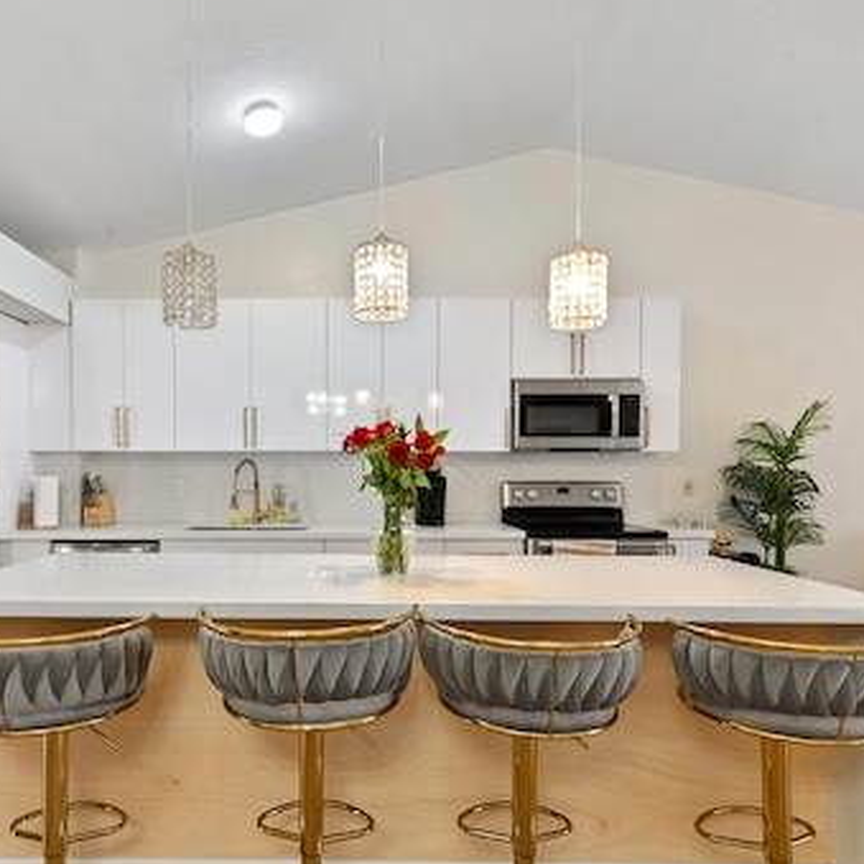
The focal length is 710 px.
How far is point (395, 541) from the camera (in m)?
2.174
